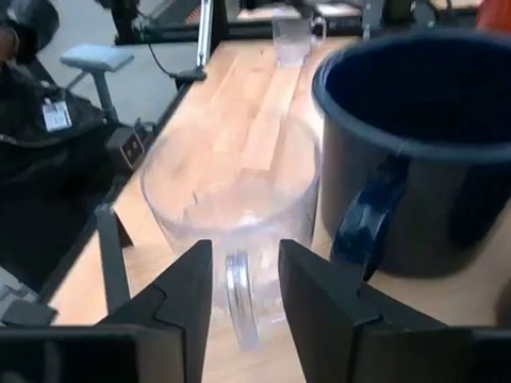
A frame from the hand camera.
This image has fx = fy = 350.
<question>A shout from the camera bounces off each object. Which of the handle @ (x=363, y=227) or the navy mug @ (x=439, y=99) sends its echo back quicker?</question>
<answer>The handle.</answer>
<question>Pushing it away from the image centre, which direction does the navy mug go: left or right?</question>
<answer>Right.</answer>
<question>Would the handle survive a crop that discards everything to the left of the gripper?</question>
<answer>Yes.</answer>
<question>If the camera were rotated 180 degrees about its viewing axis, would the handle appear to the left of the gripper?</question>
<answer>Yes.</answer>
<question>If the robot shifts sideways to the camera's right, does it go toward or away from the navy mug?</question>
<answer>Toward.</answer>
